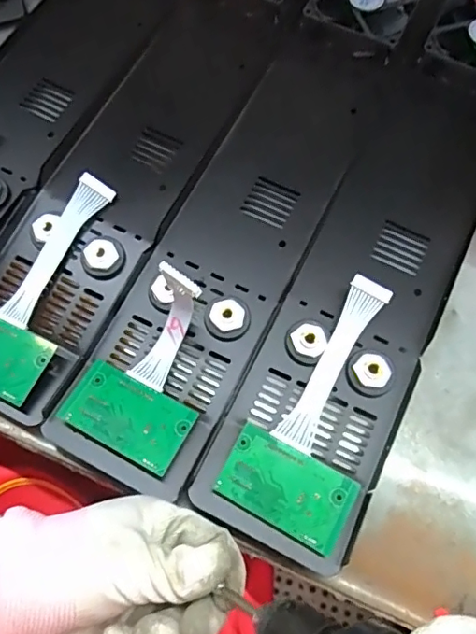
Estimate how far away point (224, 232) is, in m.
0.366
